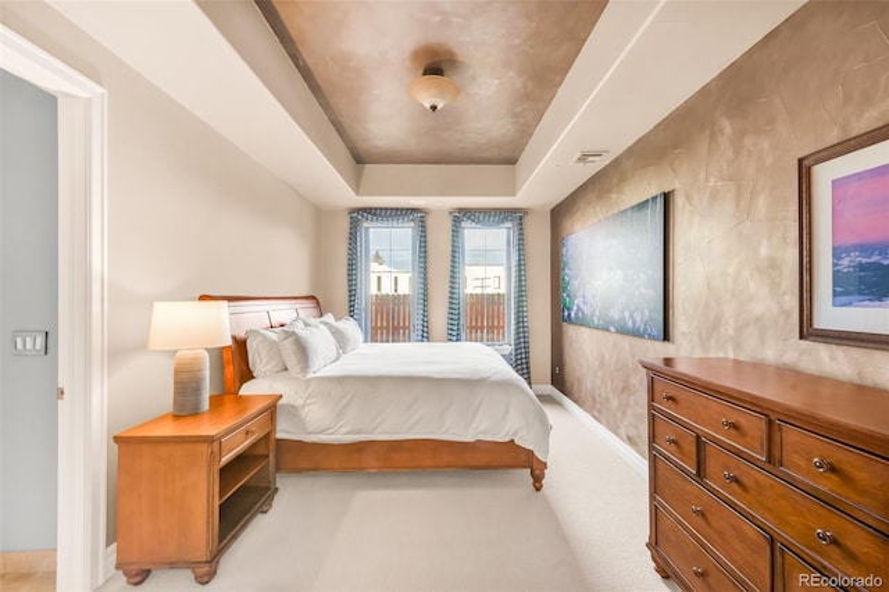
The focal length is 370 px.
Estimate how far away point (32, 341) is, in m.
1.791
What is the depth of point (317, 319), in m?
3.551
